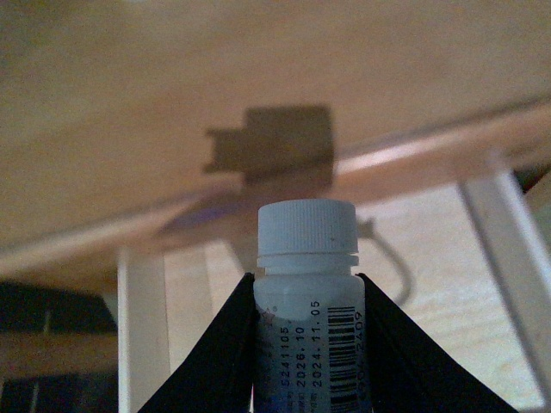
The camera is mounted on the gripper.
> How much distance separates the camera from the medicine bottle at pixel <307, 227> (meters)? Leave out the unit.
0.084
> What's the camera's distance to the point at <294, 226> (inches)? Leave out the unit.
3.3
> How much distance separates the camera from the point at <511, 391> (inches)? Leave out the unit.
10.1
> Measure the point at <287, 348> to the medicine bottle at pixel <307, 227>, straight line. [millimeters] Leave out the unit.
28
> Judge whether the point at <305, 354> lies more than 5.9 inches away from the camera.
No
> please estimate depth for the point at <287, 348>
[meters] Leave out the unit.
0.076
